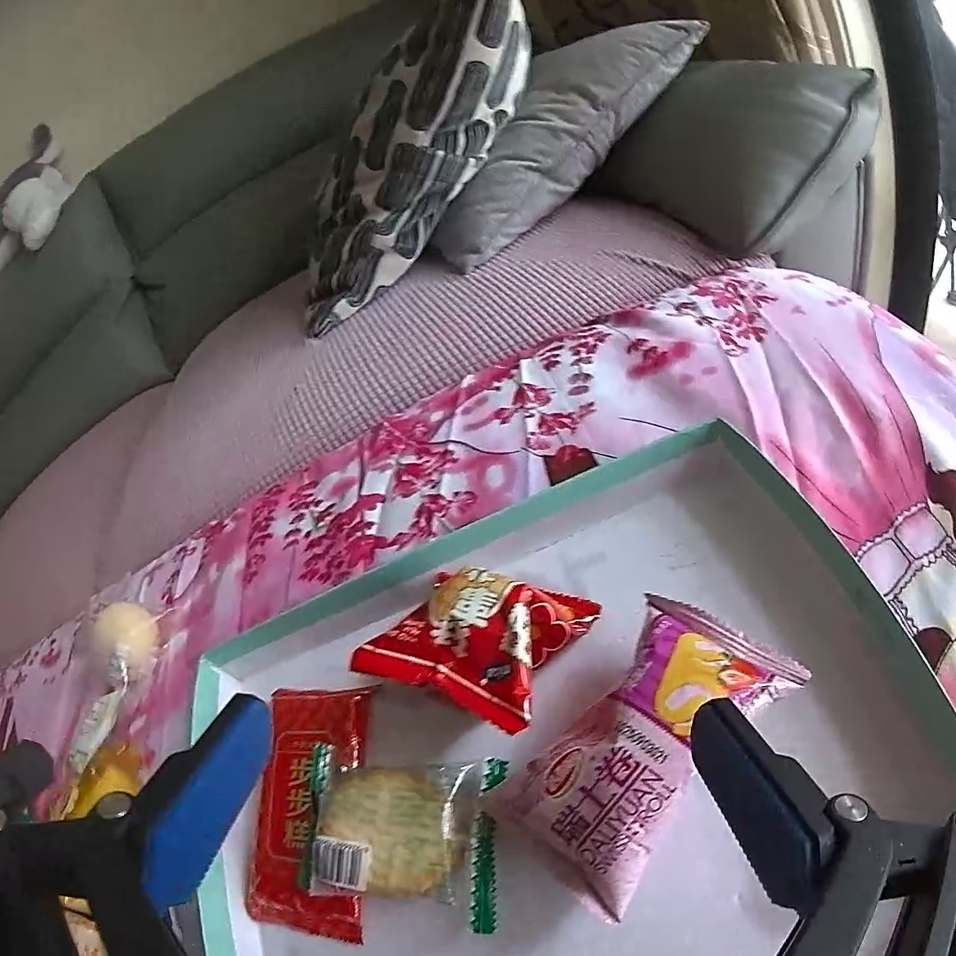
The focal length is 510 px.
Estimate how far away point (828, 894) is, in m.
0.04
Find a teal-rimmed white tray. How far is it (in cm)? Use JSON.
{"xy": [780, 482], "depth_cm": 18.3}
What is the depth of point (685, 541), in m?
0.21
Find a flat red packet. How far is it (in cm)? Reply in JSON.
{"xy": [303, 802], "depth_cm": 18.9}
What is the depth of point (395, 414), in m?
0.35
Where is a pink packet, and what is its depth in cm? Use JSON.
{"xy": [641, 784], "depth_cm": 12.8}
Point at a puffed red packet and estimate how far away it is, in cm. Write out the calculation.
Pixel: (476, 654)
Opposite edges: (449, 700), (500, 575)
Size in pixels = sqrt((500 - 449)^2 + (700 - 575)^2) = 135 px
Actual size: about 4.7 cm
Distance = focal length * actual size / size in pixels = 510 * 4.7 / 135 = 17.8 cm
